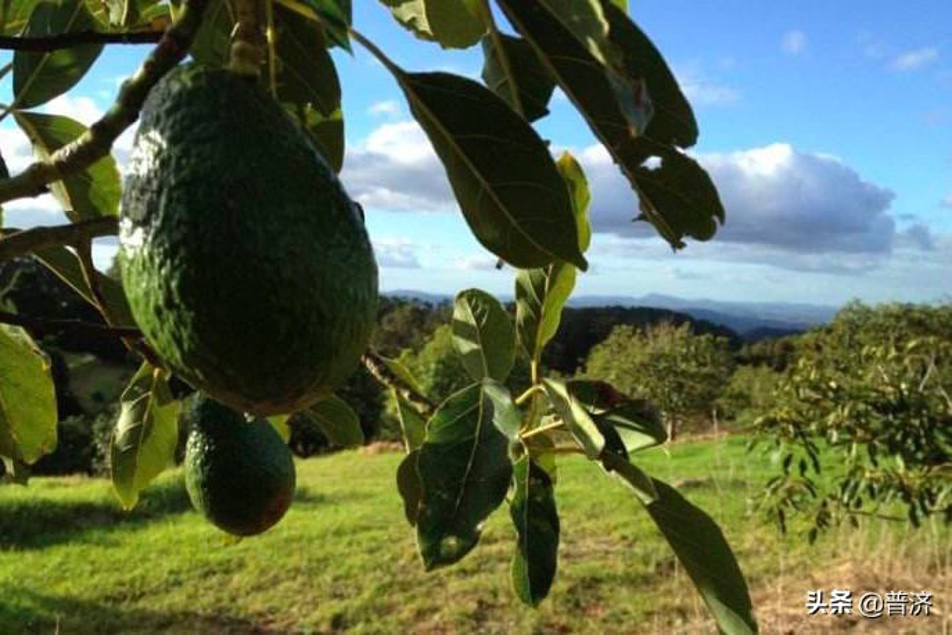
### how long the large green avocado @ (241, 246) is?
around 128 millimeters

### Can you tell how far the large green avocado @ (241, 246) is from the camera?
Estimated at 496 millimeters.

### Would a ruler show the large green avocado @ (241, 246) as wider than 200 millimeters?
No

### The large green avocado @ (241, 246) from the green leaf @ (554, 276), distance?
Roughly 291 millimeters in a straight line.

